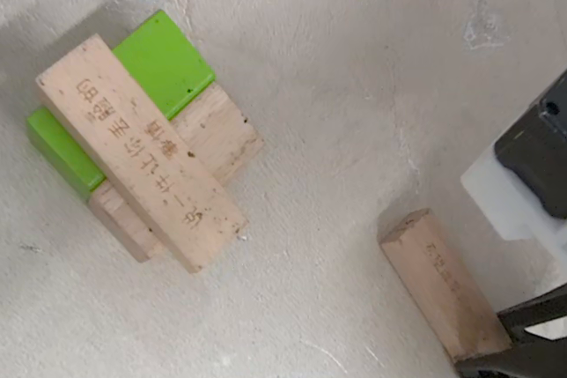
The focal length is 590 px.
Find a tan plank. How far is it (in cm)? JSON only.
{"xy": [99, 103], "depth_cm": 18.8}
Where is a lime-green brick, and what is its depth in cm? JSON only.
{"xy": [158, 55], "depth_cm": 21.0}
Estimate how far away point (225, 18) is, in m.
0.252
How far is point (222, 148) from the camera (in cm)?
21.7
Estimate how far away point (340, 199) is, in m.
0.267
